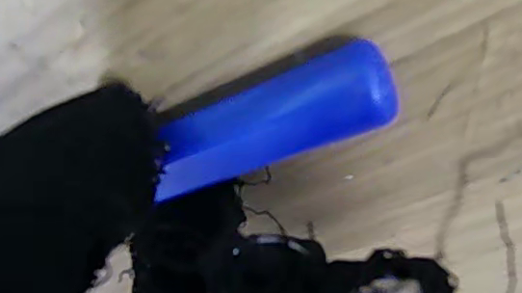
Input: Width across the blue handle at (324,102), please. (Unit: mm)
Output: 14
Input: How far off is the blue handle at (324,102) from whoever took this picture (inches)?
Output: 3.3
